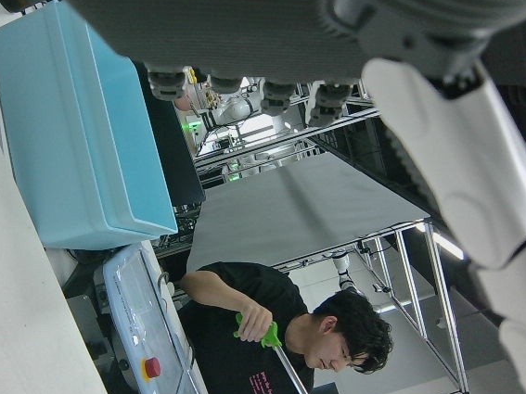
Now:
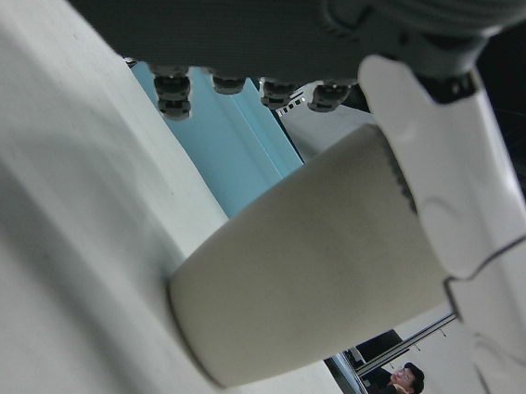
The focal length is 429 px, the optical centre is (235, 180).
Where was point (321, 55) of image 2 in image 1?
on the gripper
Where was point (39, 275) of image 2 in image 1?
out of view
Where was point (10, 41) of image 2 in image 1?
out of view
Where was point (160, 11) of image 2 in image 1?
on the gripper
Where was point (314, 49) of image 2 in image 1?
on the gripper
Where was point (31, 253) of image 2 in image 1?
out of view
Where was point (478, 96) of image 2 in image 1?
on the gripper
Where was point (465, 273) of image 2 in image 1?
on the gripper
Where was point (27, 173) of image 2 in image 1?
out of view
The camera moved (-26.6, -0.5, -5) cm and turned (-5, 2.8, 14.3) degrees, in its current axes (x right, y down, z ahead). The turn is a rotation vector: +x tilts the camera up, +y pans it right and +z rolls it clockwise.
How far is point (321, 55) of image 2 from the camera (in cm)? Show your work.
Same point in image 1: it moves with the camera, so can't triangulate
Depth by eye ≈ 8.7 cm
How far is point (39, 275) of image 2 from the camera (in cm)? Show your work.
Same point in image 1: out of view, so can't triangulate
Depth by eye ≈ 10.1 cm
